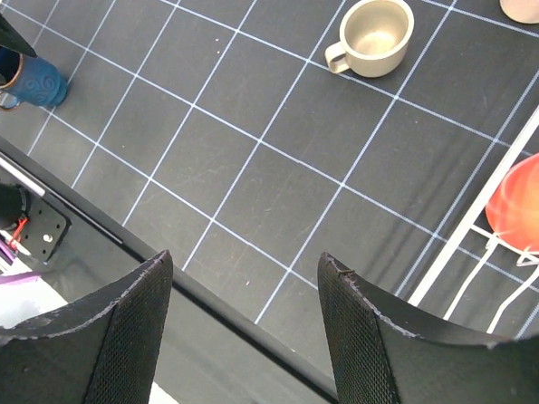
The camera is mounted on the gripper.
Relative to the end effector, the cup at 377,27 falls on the right.
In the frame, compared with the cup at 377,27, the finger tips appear lower.
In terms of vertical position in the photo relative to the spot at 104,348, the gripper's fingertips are further up.
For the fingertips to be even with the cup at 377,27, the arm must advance 306mm.
